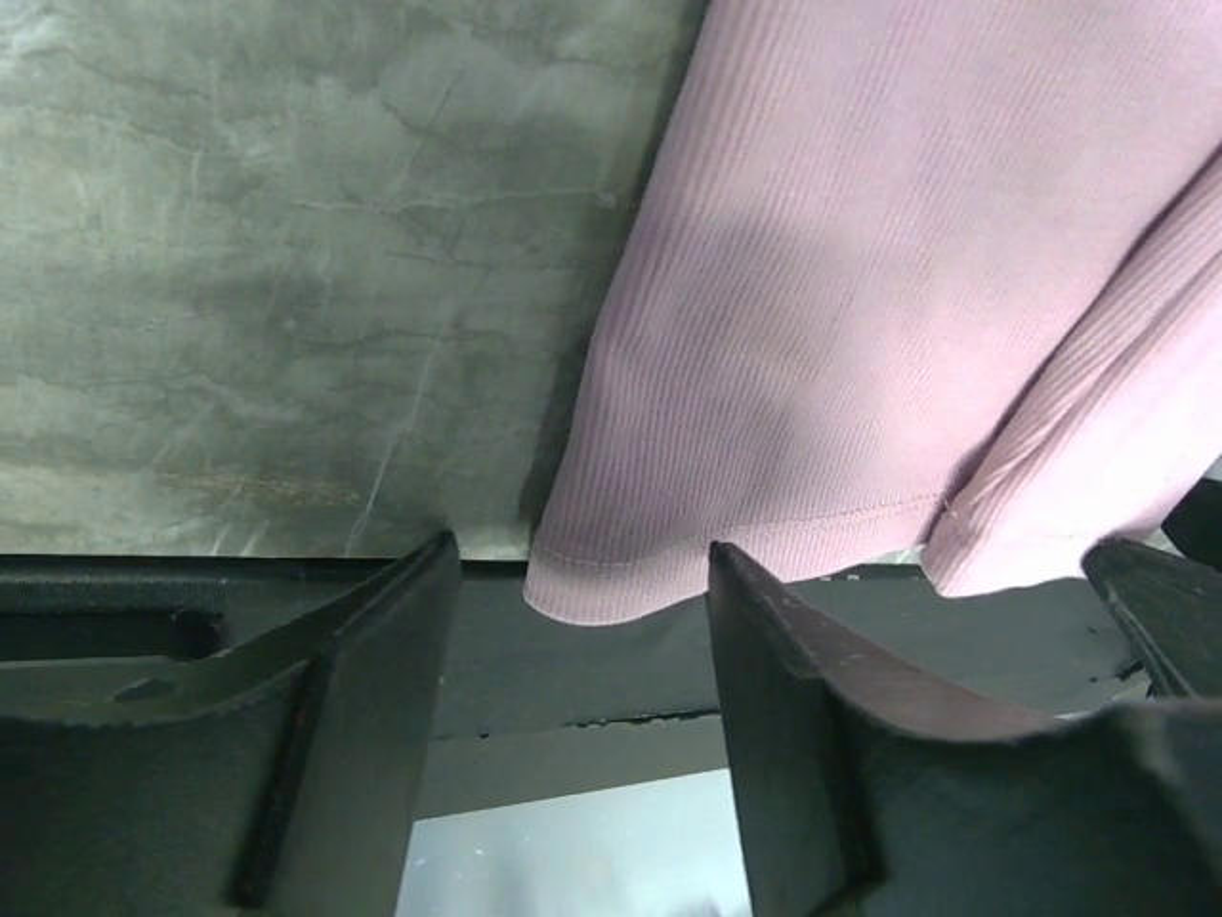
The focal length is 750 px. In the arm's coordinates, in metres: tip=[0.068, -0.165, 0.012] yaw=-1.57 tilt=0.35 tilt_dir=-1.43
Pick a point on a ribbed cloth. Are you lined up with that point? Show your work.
Ribbed cloth: at (913, 306)
Where the gripper would land: (578, 552)
Error right in the picture ≈ 0.067 m
Error up in the picture ≈ 0.042 m
Picture right, in the arm's axes = (cos(yaw), sin(yaw)) = (cos(-1.57), sin(-1.57)) = (0.001, -1.000)
Picture up, in the arm's axes = (-sin(yaw), cos(yaw)) = (1.000, 0.001)
Move = error right × picture right + error up × picture up = 0.067 × (0.001, -1.000) + 0.042 × (1.000, 0.001) = (0.042, -0.067) m
Target = tip + move = (0.068, -0.165) + (0.042, -0.067) = (0.110, -0.232) m
Distance to move = √(0.042² + (-0.067)²) = 0.079 m
Lined up (within 0.02 m)? 0.079 ≥ 0.02, so no
